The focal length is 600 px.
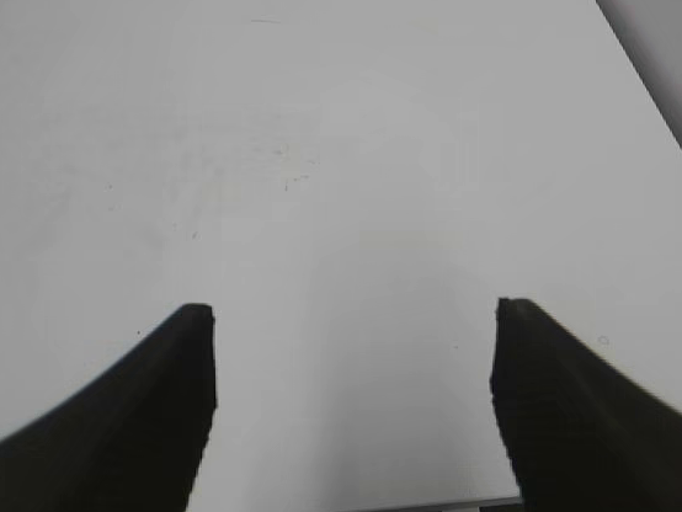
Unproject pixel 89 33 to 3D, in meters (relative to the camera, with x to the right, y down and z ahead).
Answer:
(-0.236, -0.209, 0.568)

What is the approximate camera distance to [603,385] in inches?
3.39

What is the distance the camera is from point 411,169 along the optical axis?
1.537ft

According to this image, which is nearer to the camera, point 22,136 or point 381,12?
point 22,136

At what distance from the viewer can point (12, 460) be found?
7.2 cm

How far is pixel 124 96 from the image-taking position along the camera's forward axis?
1.704ft

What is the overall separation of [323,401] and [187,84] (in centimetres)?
31.1

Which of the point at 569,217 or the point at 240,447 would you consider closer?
the point at 240,447

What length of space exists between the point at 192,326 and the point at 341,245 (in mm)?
325

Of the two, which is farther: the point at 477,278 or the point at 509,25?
the point at 509,25

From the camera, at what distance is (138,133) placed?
19.47 inches

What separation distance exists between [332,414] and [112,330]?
15.1cm

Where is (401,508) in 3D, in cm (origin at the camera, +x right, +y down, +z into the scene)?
(3.3, 13.6, 33.6)

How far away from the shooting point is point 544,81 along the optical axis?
523 mm

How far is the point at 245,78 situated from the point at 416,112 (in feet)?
0.511

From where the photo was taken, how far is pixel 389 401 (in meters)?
0.367

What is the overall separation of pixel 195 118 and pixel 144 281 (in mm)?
158

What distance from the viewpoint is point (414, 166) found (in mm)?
470

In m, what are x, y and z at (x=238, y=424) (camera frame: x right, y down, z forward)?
(-0.059, 0.097, 0.362)

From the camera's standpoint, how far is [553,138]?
0.485 metres

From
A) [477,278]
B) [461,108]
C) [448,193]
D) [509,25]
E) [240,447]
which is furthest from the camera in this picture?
[509,25]

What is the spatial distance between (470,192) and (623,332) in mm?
144

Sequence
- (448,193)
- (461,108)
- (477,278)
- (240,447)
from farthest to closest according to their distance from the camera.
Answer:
(461,108) > (448,193) > (477,278) > (240,447)
